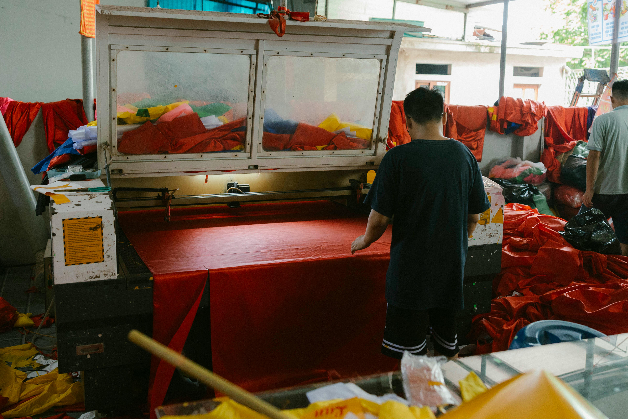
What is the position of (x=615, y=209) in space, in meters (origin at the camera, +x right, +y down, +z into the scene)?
(2.54, -0.01, 4.36)

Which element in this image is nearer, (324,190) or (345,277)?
(345,277)

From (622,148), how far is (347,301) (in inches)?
112

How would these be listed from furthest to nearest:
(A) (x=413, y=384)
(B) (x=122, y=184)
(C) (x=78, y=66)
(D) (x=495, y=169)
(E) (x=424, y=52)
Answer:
(E) (x=424, y=52), (C) (x=78, y=66), (D) (x=495, y=169), (B) (x=122, y=184), (A) (x=413, y=384)

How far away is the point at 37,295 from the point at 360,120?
3304mm

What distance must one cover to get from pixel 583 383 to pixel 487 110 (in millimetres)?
6104

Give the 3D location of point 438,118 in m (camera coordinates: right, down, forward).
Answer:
(0.54, -0.40, 2.21)

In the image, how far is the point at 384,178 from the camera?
7.25 feet

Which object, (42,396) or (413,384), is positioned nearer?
(413,384)

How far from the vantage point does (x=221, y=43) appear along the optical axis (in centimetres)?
297

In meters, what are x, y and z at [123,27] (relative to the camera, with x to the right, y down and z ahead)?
(-1.06, -1.02, 2.74)

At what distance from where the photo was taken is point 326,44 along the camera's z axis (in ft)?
10.7

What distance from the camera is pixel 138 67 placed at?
288cm

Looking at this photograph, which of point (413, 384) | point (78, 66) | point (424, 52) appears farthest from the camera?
point (424, 52)

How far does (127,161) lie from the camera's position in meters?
3.04

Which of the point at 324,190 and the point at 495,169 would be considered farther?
the point at 495,169

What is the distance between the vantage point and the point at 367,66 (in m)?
3.47

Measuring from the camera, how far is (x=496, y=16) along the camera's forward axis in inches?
555

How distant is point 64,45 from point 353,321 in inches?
389

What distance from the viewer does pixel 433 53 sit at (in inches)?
496

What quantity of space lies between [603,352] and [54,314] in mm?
2822

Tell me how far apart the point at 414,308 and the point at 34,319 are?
10.2ft

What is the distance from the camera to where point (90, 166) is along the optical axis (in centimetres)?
306
